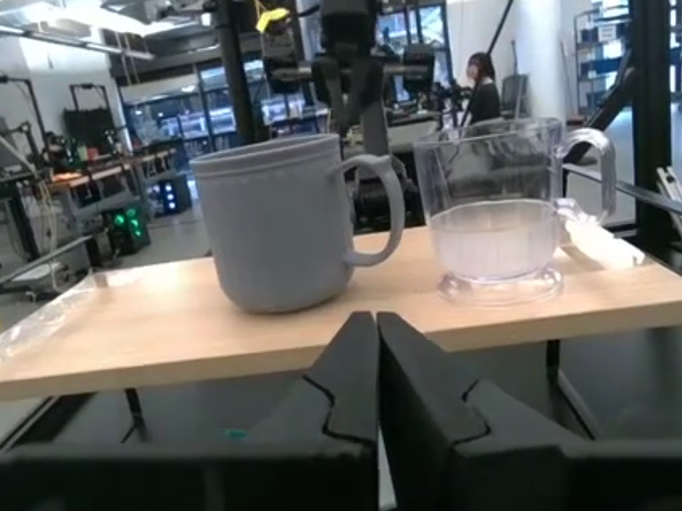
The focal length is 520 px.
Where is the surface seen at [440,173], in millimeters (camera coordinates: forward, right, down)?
(258, 49, -40)

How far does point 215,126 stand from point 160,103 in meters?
0.580

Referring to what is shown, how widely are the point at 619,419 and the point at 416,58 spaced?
386 millimetres

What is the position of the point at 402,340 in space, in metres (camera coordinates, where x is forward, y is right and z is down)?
(0.090, 0.010, 0.015)

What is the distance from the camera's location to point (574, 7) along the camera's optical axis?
3.798m

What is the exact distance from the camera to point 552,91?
4022mm

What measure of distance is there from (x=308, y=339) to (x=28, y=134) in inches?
175.35

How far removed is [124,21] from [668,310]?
501.9 centimetres

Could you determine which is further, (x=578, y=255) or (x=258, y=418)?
(x=258, y=418)

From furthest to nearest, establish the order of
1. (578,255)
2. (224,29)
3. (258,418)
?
(224,29) > (258,418) > (578,255)

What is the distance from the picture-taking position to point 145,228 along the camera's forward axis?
16.395 ft

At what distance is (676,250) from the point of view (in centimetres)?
66.6

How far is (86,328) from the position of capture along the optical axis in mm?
323

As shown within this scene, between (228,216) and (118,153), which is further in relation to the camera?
(118,153)

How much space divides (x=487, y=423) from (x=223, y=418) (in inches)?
17.58

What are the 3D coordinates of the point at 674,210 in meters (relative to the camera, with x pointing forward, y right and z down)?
(0.251, 0.159, -0.022)

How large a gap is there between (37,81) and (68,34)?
492 millimetres

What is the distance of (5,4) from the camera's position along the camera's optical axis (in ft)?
13.155

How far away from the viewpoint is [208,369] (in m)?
0.259

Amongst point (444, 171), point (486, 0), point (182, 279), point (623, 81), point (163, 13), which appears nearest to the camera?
point (444, 171)

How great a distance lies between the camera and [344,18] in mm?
523

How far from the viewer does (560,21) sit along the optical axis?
12.619 feet

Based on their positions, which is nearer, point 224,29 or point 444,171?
point 444,171
